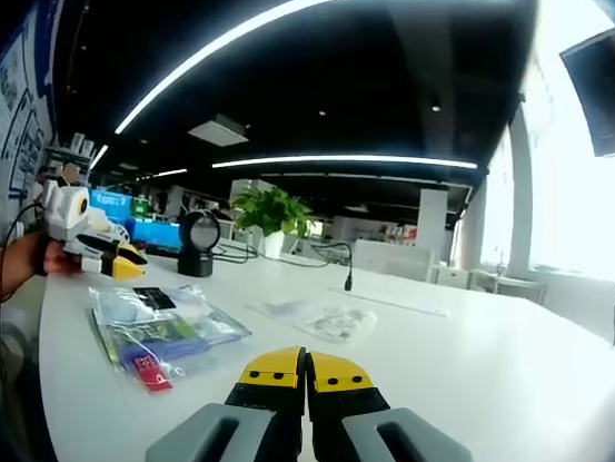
Question: How far does the camera sit from the spot at pixel <392, 39>? Answer in m. No need to be exact. Reply in plain English.
Answer: The spot at pixel <392, 39> has a depth from the camera of 1.6 m.

Question: From the spot at pixel <278, 170>, how far is the spot at pixel <369, 340>? Answer in m. No need to be exact. Reply in plain English.
Answer: Going straight from the spot at pixel <278, 170> to the spot at pixel <369, 340> covers 5.0 m.

Question: Please tell me whether the spot at pixel <206, 267> or the spot at pixel <278, 170> is farther from the camera. Reply in plain English.
Answer: Seen from the camera, of the spot at pixel <206, 267> and the spot at pixel <278, 170> the further one is the spot at pixel <278, 170>.

Question: Looking at this photo, would you say the spot at pixel <369, 340> is nearer to the camera than the spot at pixel <484, 229>? Write 1 for yes and 0 for no.
Answer: 1

